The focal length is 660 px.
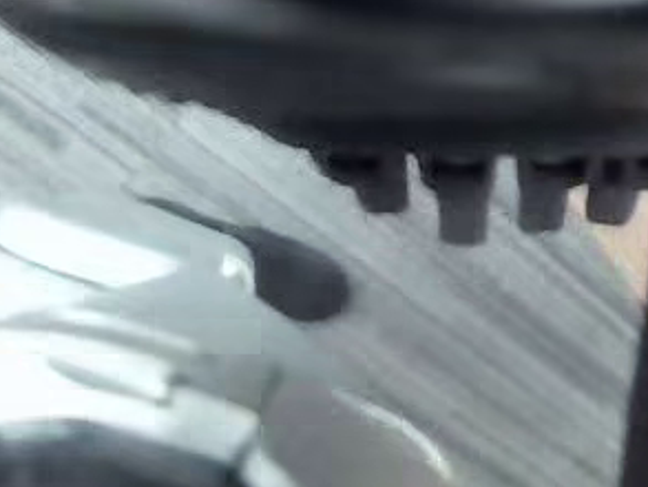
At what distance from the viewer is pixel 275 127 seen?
0.212 ft

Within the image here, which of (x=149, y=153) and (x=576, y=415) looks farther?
(x=576, y=415)

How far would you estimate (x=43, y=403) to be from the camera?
78 millimetres

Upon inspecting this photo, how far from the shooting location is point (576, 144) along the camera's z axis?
0.215ft

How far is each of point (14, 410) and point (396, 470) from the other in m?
0.04

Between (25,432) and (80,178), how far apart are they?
0.56 meters

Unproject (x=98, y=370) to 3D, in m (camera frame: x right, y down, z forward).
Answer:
(-0.028, 0.017, 0.094)

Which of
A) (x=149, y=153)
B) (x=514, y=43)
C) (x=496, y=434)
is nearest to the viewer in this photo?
(x=514, y=43)

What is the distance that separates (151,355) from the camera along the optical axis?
100 millimetres

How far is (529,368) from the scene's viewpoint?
666 millimetres

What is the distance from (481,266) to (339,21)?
2.059 feet

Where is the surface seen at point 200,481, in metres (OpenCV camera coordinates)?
(-0.014, 0.027, 0.079)

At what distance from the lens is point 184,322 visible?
4.63 inches

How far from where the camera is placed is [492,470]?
26.16 inches

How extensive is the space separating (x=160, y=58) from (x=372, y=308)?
596 mm

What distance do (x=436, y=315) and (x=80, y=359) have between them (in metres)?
0.58

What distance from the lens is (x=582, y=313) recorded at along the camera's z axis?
0.67 metres

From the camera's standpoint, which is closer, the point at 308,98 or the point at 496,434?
the point at 308,98

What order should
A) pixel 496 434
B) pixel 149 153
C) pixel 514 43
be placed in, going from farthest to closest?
pixel 496 434 > pixel 149 153 > pixel 514 43

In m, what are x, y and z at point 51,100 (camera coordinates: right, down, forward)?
(-0.207, -0.110, 0.607)

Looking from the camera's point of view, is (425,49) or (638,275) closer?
(425,49)

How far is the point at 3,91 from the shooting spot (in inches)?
23.76
